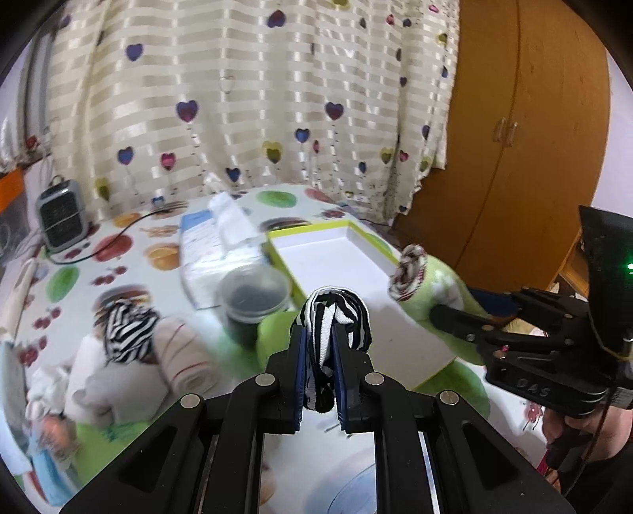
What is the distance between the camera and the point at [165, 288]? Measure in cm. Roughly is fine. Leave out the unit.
28
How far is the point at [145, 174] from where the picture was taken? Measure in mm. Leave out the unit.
467
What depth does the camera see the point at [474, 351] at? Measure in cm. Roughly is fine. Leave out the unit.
15
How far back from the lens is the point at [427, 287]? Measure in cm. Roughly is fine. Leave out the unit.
15
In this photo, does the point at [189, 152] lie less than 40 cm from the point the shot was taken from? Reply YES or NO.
NO
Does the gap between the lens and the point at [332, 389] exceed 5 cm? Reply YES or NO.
YES
